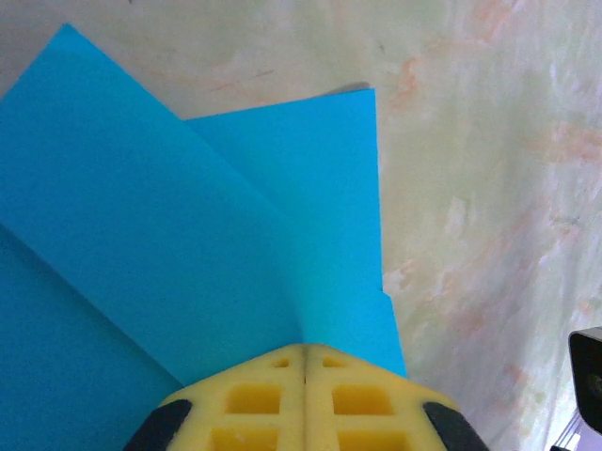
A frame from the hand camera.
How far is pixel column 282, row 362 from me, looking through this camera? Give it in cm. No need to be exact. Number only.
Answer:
8
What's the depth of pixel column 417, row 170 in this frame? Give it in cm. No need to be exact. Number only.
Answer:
11
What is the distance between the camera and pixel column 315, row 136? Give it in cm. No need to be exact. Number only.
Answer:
8
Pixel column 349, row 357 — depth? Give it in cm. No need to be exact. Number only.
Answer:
8
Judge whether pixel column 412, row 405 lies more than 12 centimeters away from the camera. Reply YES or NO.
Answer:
NO
